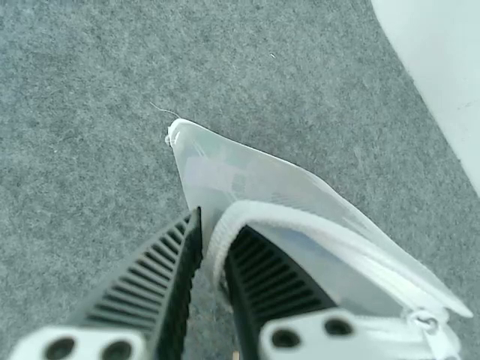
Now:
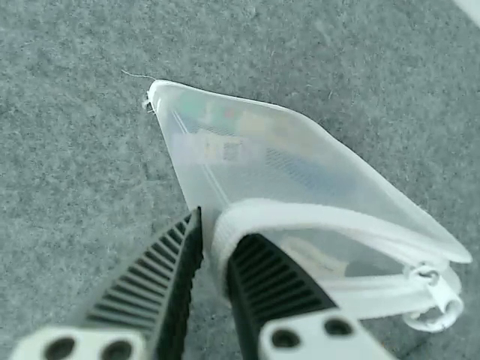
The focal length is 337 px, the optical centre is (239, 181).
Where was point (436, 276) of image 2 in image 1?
moved
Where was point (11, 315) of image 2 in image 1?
out of view
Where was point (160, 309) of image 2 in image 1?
on the gripper
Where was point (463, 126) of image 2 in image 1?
[452, 274]
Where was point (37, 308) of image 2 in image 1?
[22, 336]
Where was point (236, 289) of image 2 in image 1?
on the gripper
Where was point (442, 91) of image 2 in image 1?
[441, 237]
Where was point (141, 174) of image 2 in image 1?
hidden
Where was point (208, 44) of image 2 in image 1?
[263, 135]
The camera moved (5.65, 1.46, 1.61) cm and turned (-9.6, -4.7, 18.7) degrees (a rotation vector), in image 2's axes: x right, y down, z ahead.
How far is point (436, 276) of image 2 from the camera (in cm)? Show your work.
Same point in image 1: it moved, so can't triangulate
Depth ≈ 14.1 cm
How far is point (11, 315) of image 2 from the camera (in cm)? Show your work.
Same point in image 1: out of view, so can't triangulate
Depth ≈ 26.0 cm
